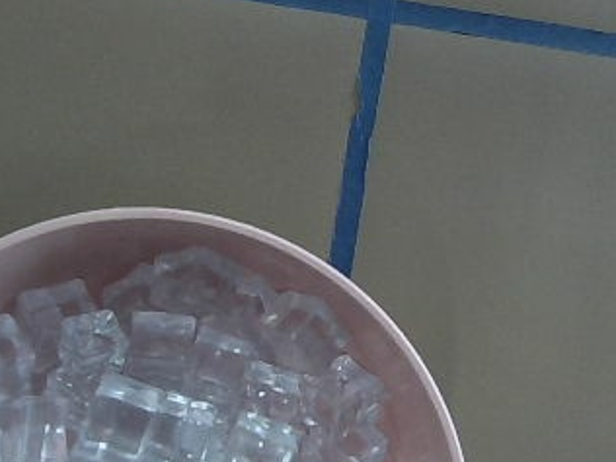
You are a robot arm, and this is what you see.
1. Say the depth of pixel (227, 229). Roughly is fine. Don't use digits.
Twenty-eight centimetres.
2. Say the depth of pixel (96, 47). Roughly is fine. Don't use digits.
Thirty-eight centimetres.
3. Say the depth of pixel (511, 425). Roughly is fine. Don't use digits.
Thirty-seven centimetres.
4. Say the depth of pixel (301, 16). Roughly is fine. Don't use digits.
Thirty-seven centimetres.
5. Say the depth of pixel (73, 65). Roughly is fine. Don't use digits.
Thirty-eight centimetres.
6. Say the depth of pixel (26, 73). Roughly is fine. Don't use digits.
Thirty-eight centimetres.
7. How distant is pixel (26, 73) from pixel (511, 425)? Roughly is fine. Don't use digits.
Twenty-five centimetres.
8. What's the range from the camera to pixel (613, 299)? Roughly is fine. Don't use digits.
Thirty-seven centimetres.
